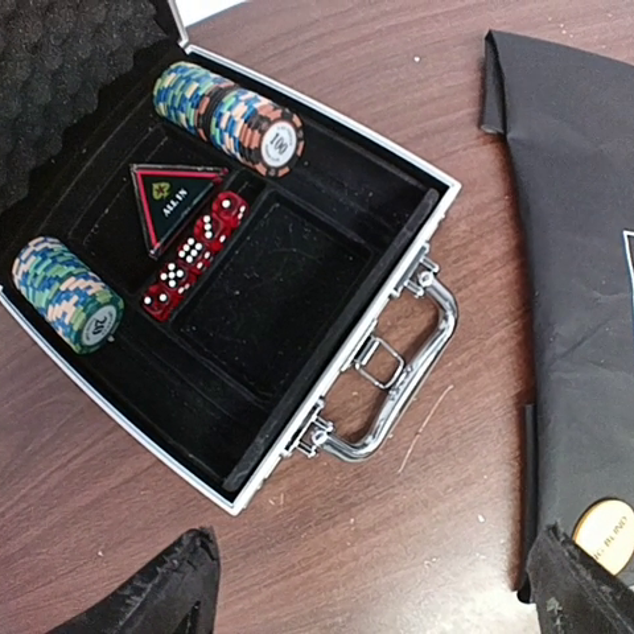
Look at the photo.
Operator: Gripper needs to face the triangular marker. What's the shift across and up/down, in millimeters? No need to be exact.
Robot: Move the gripper 126 millimeters left and 61 millimeters up.
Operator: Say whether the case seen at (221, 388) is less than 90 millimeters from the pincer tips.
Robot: no
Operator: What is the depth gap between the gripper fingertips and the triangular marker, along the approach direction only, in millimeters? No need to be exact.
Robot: 189 millimeters along the approach axis.
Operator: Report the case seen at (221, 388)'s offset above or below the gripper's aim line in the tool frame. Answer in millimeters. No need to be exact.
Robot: In the tool frame, the vertical correction needed to align with the case seen at (221, 388) is 37 millimeters down.
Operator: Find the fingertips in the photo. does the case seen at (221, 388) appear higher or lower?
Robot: In the photo, the case seen at (221, 388) appears higher than the fingertips.
